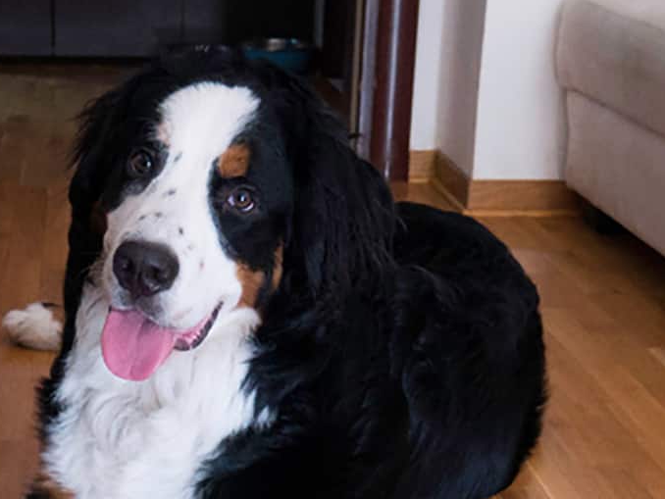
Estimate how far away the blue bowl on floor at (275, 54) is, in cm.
591.4
